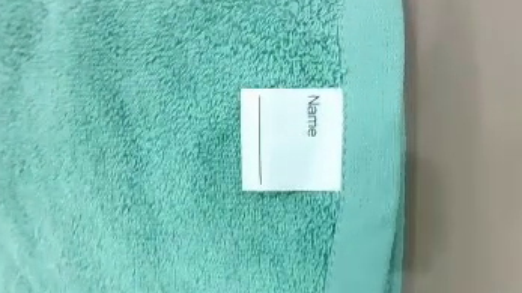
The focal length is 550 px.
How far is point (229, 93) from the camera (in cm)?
17.4
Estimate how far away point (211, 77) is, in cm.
17.5
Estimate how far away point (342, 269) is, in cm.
17.2
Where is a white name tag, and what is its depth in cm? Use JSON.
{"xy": [292, 140], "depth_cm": 17.1}
